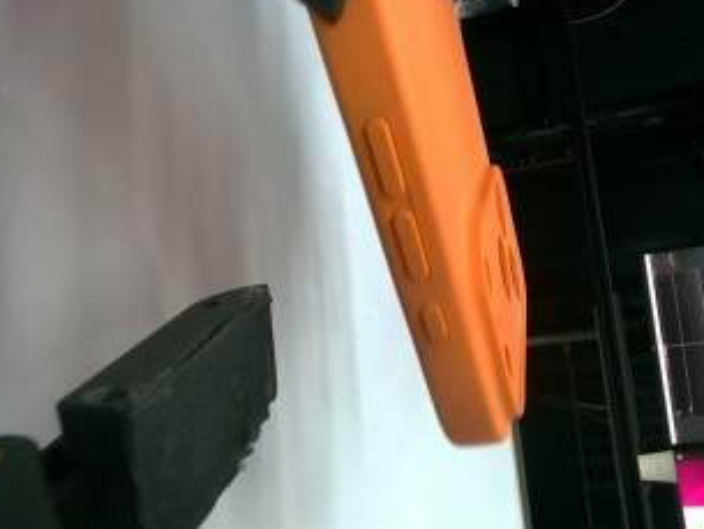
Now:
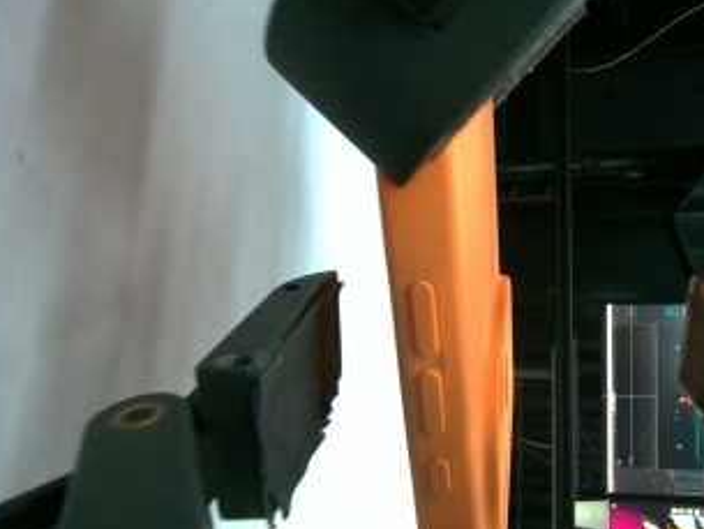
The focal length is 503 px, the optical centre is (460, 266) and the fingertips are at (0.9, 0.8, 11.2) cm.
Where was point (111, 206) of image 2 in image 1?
[102, 157]
